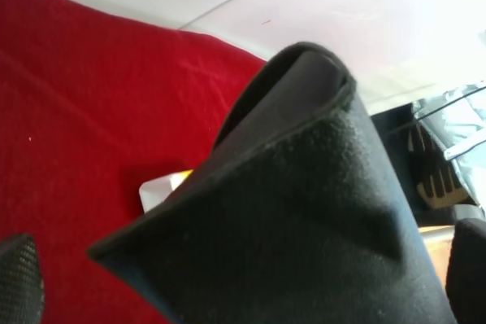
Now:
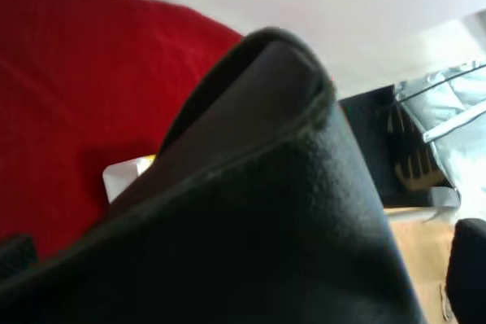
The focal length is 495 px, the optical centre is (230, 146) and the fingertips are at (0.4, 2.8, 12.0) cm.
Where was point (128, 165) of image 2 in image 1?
[162, 181]
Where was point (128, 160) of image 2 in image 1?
[162, 176]
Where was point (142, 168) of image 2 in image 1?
[175, 182]
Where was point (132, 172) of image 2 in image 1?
[166, 187]
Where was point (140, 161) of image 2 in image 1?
[172, 176]
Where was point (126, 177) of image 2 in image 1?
[160, 191]
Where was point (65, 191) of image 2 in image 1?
[106, 206]
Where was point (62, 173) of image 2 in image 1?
[103, 189]
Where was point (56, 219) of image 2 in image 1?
[99, 231]
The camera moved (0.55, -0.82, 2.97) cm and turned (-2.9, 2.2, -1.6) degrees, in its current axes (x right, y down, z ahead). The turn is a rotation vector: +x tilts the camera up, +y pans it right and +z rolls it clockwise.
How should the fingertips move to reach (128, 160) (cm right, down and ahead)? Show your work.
Match in image 1: (162, 176)
Lens distortion: small
Without the rotation = (162, 176) rotated by (2.9, -2.2, 1.6) degrees = (142, 149)
Shift in x = 142 - 128 = 14 px
Pixels from centre = 142 - 230 = -88 px
Depth = (focal length · move right - pixels from centre · move ahead) / shift = (495 · 0.55 - (-88) · 2.97) / 14 = (272.25 - (-261.36)) / 14 = 533.61 / 14 = 38.1 cm
Right of the camera = (x - centre x) · depth / focal length = (128 - 230) · 38.1 / 495 = -7.9 cm
Down from the camera = (y - centre y) · depth / focal length = (160 - 146) · 38.1 / 495 = 1.1 cm
Offset = (right, down, depth) - fingertips = (-7.9, 1.1, 38.1) - (0.4, 2.8, 12.0) = (-8.3, -1.7, 26.1) cm
Between the fingers? no
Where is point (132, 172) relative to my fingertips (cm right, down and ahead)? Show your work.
Match in image 1: (166, 187)
Lens distortion: small
Without the rotation = (166, 187) rotated by (2.9, -2.2, 1.6) degrees = (146, 160)
Shift in x = 146 - 132 = 14 px
Pixels from centre = 146 - 230 = -84 px
Depth = (focal length · move right - pixels from centre · move ahead) / shift = (495 · 0.55 - (-84) · 2.97) / 14 = (272.25 - (-249.48)) / 14 = 521.73 / 14 = 37.3 cm
Right of the camera = (x - centre x) · depth / focal length = (132 - 230) · 37.3 / 495 = -7.4 cm
Down from the camera = (y - centre y) · depth / focal length = (172 - 146) · 37.3 / 495 = 2.0 cm
Offset = (right, down, depth) - fingertips = (-7.4, 2.0, 37.3) - (0.4, 2.8, 12.0) = (-7.8, -0.8, 25.3) cm
Between the fingers? no
